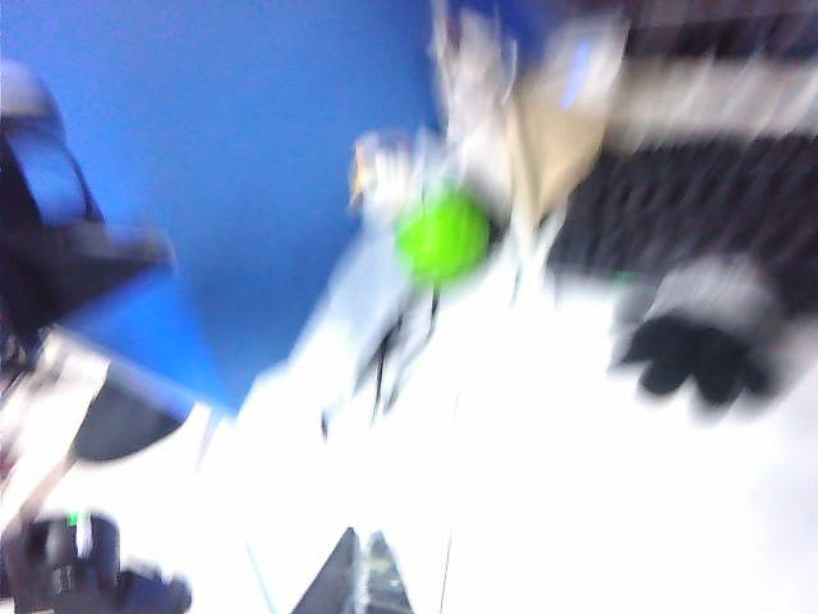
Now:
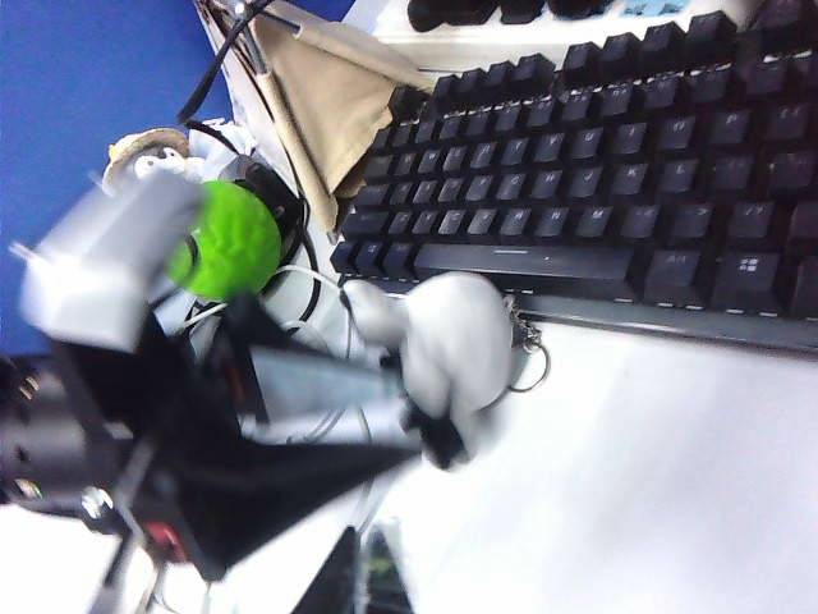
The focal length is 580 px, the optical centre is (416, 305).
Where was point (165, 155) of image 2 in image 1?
[392, 153]
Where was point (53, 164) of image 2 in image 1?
[307, 155]
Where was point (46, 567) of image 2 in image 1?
[274, 468]
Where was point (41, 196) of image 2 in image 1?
[296, 180]
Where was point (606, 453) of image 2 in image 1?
[786, 412]
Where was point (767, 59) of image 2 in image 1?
out of view
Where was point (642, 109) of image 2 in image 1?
out of view
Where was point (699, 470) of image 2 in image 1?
out of view
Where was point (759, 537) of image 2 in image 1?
out of view
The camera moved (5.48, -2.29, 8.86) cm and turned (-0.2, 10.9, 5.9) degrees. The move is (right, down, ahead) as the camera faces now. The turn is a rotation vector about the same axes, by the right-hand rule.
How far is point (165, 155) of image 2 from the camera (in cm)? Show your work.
Match in image 1: (392, 153)
Lens distortion: small
With the camera's turn undone = (392, 153) rotated by (0.2, -10.9, -5.9) degrees = (263, 156)
Parallax in x = 263 − 165 = 98 px
Pixels from centre = 263 − 416 = -153 px
Depth = (focal length × move right − pixels from centre × move ahead) / parallax = (580 × 5.48 − (-153) × 8.86) / 98 = (3178.4 − (-1355.58)) / 98 = 4533.98 / 98 = 46.3 cm
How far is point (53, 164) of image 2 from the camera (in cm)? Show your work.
Match in image 1: (307, 155)
Lens distortion: small
With the camera's turn undone = (307, 155) rotated by (0.2, -10.9, -5.9) degrees = (171, 163)
Parallax in x = 171 − 53 = 118 px
Pixels from centre = 171 − 416 = -245 px
Depth = (focal length × move right − pixels from centre × move ahead) / parallax = (580 × 5.48 − (-245) × 8.86) / 118 = (3178.4 − (-2170.7)) / 118 = 5349.1 / 118 = 45.3 cm
